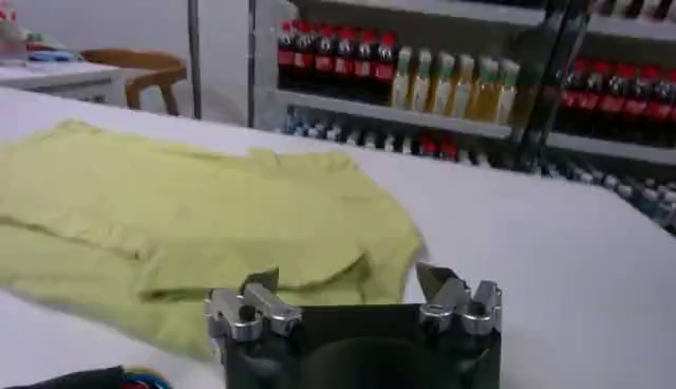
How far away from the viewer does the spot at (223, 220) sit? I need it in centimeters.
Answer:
33.4 cm, roughly.
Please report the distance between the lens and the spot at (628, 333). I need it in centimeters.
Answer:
It's about 25.9 cm away.
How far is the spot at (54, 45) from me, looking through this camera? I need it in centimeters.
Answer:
The spot at (54, 45) sits about 104.0 cm away.
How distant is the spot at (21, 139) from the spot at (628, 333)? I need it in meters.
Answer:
I'd say 0.689 m.
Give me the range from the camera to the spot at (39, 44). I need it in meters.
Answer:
1.020 m.
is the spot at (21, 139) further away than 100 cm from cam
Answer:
nope
